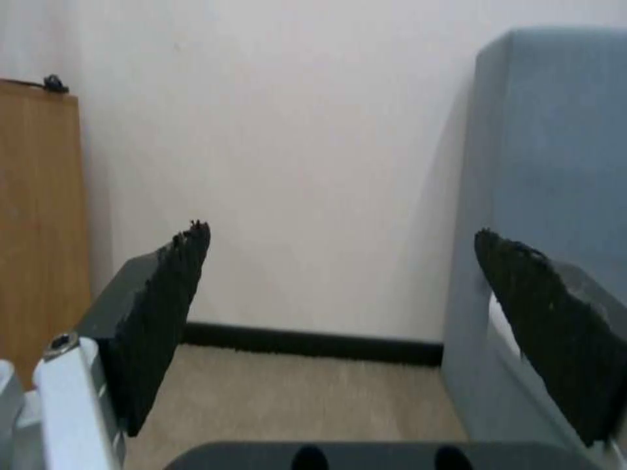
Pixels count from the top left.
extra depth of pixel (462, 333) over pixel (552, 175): 0.113 m
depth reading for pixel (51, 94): 0.578 m
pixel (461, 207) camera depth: 0.711 m
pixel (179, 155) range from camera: 0.742 m
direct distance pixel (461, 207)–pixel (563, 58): 0.267 m
